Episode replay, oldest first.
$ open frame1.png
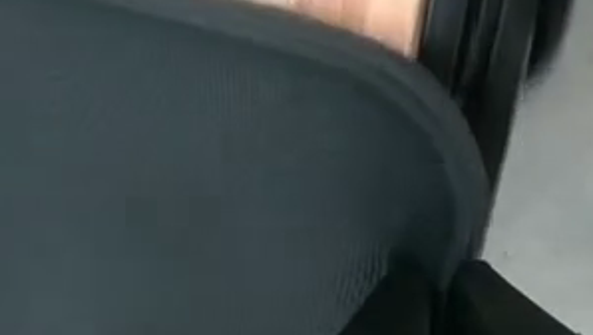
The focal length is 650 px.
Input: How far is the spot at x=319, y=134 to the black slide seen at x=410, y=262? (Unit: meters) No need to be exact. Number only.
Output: 0.03
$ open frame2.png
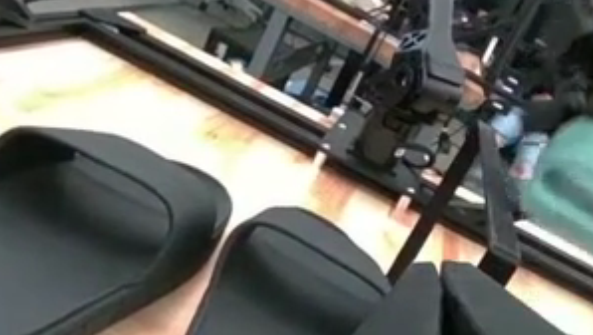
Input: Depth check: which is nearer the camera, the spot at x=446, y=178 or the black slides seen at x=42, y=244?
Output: black slides seen at x=42, y=244
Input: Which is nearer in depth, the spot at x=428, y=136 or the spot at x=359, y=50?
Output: spot at x=428, y=136
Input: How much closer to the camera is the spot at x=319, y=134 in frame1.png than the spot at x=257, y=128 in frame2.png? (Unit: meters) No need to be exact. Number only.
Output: 0.66
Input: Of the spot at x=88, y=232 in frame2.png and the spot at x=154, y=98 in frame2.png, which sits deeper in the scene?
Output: spot at x=154, y=98 in frame2.png
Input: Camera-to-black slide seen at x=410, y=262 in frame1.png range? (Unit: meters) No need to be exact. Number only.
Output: 0.10
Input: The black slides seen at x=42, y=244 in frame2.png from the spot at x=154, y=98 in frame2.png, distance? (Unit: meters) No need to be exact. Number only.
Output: 0.44
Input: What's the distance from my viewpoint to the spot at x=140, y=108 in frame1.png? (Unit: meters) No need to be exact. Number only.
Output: 0.12
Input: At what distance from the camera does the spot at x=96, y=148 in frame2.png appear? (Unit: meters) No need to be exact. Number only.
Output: 0.32
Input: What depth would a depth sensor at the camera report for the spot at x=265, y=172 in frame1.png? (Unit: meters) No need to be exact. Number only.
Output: 0.12
